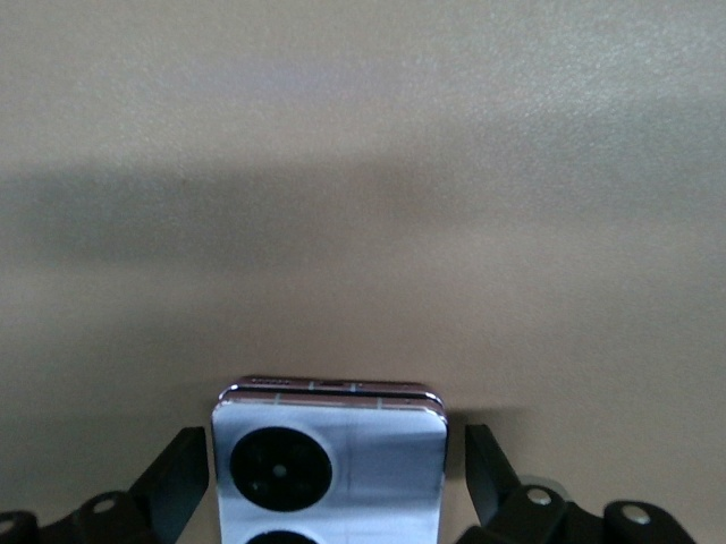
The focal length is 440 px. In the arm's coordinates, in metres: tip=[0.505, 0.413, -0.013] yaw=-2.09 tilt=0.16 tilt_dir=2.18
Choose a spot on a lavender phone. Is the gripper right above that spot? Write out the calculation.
Lavender phone: at (330, 477)
Where the gripper would land: (336, 433)
Error right in the picture: about 0.002 m
Error up in the picture: about 0.007 m, ignoring height (the point only appears below the landing spot because of the viewpoint)
Picture right, in the arm's axes = (cos(yaw), sin(yaw)) = (cos(-2.09), sin(-2.09)) = (-0.496, -0.868)
Picture up, in the arm's axes = (-sin(yaw), cos(yaw)) = (0.868, -0.496)
Move = error right * picture right + error up * picture up = 0.002 * (-0.496, -0.868) + 0.007 * (0.868, -0.496) = (0.005, -0.005) m
Target = tip + move = (0.505, 0.413) + (0.005, -0.005) = (0.510, 0.408) m
Distance to move = sqrt(0.005^2 + (-0.005)^2) = 0.007 m
Lined up (within 0.02 m)? 0.007 < 0.02, so yes
